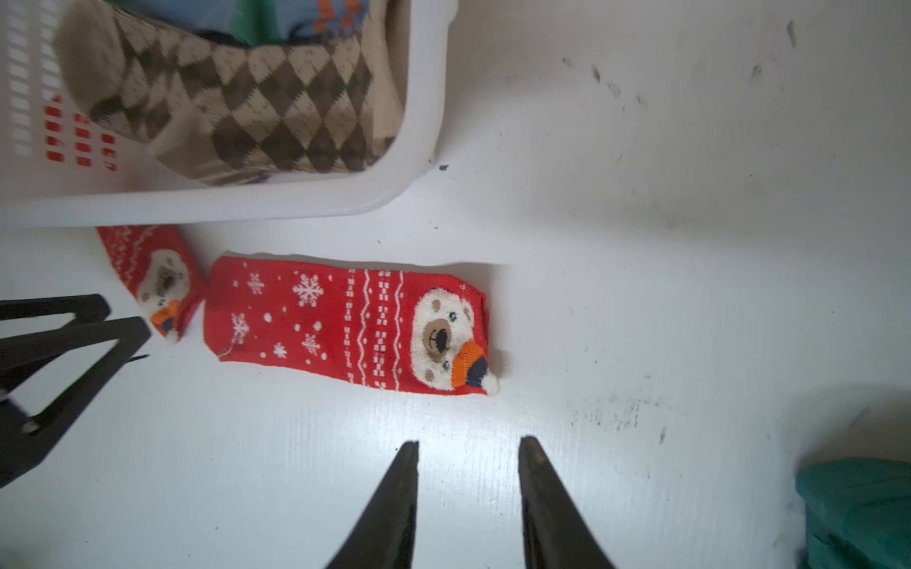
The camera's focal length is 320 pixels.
Is there more horizontal room between the white basket seen at column 109, row 172 and the left edge of the photo than between it and the right edge? no
In a per-half count of items, which half's total, left or right, does the white basket seen at column 109, row 172 not add to? right
